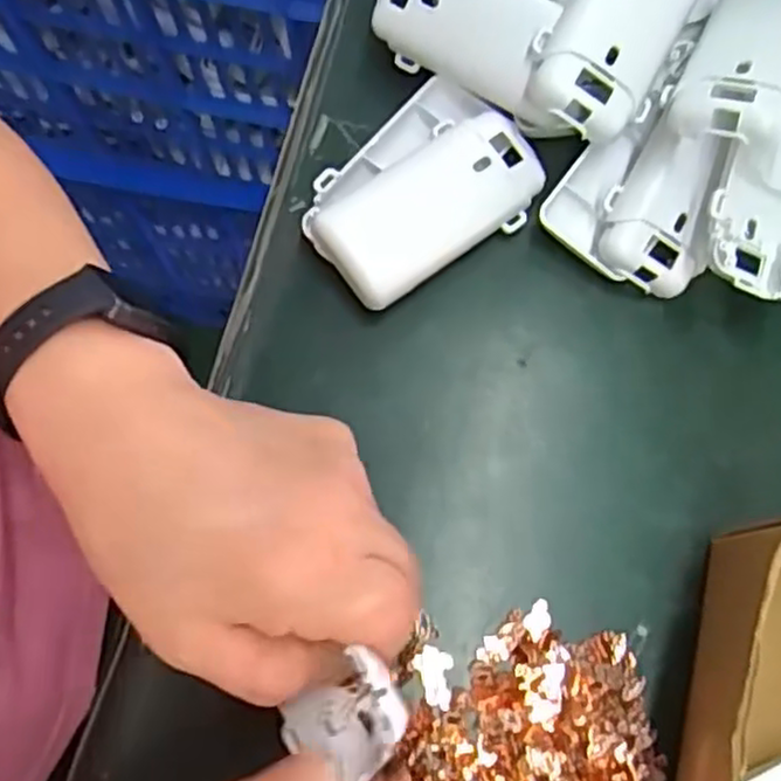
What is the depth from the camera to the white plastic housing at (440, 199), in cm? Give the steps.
Edges: (335, 268), (531, 147)
Real size across the view ≈ 9.2 cm
Size in pixels = √((531 − 335)² + (268 − 147)²) = 230 px
Focal length ≈ 810 px
Distance = focal length × real size ÷ size in pixels = 810 × 9.2 ÷ 230 = 32.4 cm
